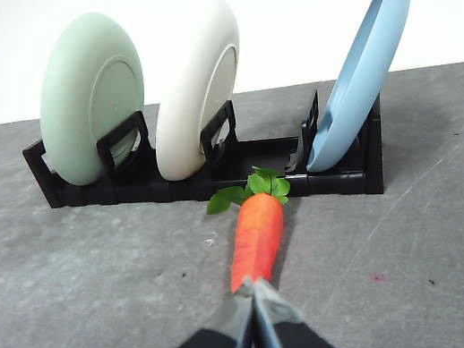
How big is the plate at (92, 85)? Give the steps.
Physical span ≈ 16.6 cm
Edges: (49, 159), (124, 33)
Span in the image = √((124 - 49)² + (159 - 33)²) = 147 px
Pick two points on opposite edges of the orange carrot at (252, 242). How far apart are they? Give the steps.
Physical span ≈ 3.6 cm
Edges: (235, 241), (279, 246)
Span in the image = √((279 - 235)² + (246 - 241)²) = 44 px
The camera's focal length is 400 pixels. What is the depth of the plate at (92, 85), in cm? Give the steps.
Depth = focal length × physical span / span in the image = 400 × 16.6 / 147 = 45.2 cm
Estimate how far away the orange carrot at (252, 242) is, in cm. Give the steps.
Depth = focal length × physical span / span in the image = 400 × 3.6 / 44 = 32.7 cm
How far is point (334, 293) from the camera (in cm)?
29.6
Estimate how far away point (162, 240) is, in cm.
40.1
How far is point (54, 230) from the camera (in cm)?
46.0
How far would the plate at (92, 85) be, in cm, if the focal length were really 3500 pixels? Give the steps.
Depth = focal length × physical span / span in the image = 3500 × 16.6 / 147 = 395.2 cm
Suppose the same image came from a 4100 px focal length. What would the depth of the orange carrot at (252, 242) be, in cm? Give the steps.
Depth = focal length × physical span / span in the image = 4100 × 3.6 / 44 = 335.5 cm
